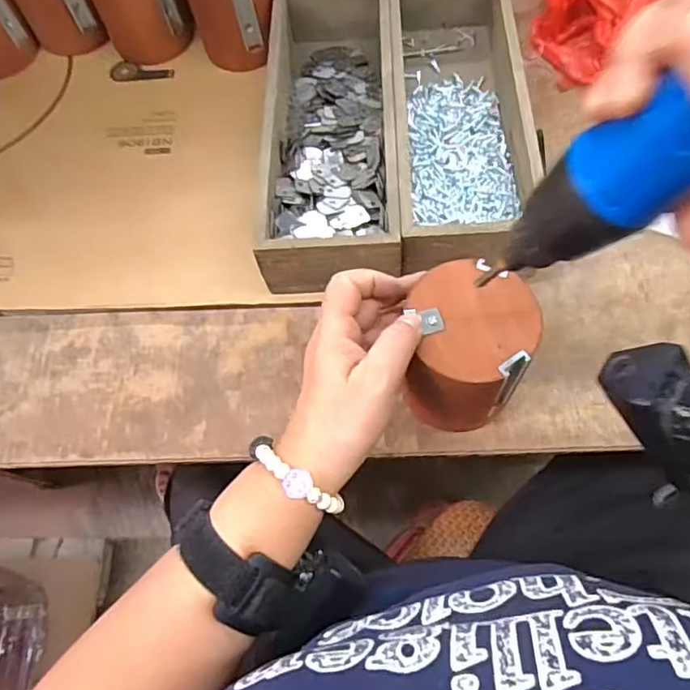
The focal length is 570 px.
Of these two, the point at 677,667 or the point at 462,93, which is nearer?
the point at 677,667

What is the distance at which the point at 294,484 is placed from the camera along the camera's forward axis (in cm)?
28.4

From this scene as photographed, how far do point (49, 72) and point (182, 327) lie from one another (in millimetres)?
316

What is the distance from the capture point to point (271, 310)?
449mm

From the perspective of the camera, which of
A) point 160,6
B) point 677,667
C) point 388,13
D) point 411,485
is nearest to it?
point 677,667

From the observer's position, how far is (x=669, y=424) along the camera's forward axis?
9.06 inches

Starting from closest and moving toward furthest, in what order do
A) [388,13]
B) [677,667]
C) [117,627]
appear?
[677,667], [117,627], [388,13]

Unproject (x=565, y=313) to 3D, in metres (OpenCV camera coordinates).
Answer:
(0.168, -0.024, 0.432)

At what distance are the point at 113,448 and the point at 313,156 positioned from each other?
267mm

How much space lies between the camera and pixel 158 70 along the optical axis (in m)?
0.55

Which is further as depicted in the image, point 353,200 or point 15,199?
point 15,199

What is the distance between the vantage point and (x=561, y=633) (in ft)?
0.69

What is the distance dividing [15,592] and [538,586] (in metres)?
0.85

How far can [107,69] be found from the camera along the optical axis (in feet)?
1.82

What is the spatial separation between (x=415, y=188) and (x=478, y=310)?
0.515 ft

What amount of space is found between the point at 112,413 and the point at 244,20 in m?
0.36

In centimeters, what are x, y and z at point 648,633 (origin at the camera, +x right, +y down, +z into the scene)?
(10.6, 10.1, 20.0)

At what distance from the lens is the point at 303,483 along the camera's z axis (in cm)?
28.4

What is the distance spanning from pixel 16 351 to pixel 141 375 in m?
0.11

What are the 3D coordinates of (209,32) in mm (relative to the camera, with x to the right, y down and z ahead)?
(-124, -286, 519)

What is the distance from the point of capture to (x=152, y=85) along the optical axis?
0.54 meters

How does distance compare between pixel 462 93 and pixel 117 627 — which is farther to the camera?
pixel 462 93

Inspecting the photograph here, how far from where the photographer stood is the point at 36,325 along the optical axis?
0.46 m
